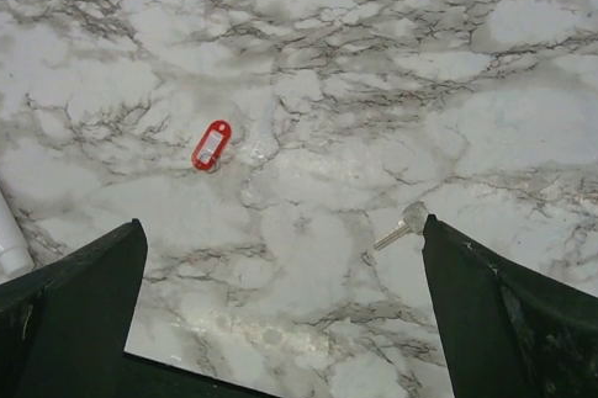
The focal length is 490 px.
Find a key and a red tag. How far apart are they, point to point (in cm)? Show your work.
Key: at (416, 212), depth ≈ 38.7 cm
Red tag: at (216, 138), depth ≈ 43.7 cm
Offset across the image ≈ 18.0 cm
Depth offset = 43.7 - 38.7 = 5.0 cm
Distance = sqrt(offset across the image^2 + depth offset^2) = sqrt(18.0^2 + 5.0^2) = 18.7 cm
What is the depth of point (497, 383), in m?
0.10
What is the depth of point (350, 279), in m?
0.39
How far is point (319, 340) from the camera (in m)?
0.39
